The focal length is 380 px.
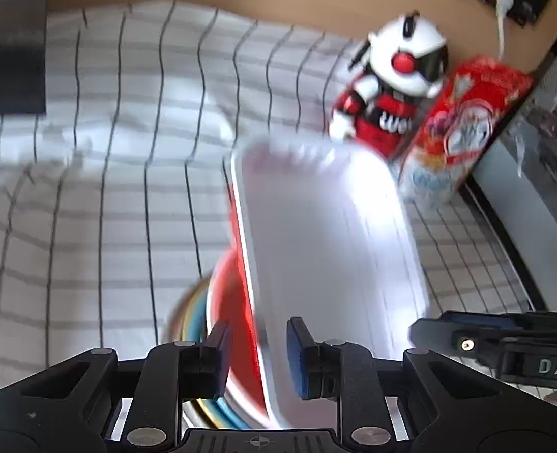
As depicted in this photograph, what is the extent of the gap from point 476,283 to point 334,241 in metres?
0.408

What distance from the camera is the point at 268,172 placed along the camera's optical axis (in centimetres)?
19.9

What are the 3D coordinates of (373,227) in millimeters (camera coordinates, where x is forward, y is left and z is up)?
(205, -52, -1)

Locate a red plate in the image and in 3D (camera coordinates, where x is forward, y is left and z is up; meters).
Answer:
(232, 306), at (0.205, 0.025, -0.043)

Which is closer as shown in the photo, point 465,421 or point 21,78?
point 465,421

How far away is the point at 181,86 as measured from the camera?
399 millimetres

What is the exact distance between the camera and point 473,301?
0.475 meters

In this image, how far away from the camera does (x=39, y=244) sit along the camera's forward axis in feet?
0.997

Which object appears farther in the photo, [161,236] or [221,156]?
[221,156]

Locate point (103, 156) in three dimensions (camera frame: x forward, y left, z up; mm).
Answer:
(380, 190, 78)

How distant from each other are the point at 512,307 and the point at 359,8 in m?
0.484

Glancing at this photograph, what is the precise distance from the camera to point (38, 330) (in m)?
0.264

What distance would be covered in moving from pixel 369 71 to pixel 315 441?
42.3 cm

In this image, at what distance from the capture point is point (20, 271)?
0.275 m

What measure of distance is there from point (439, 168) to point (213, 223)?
0.313 m

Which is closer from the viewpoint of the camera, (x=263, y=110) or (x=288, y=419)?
(x=288, y=419)

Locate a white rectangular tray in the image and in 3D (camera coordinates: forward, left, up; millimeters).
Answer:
[333, 244], at (198, -29, -9)

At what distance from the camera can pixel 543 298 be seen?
18.61 inches

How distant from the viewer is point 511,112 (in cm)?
51.7
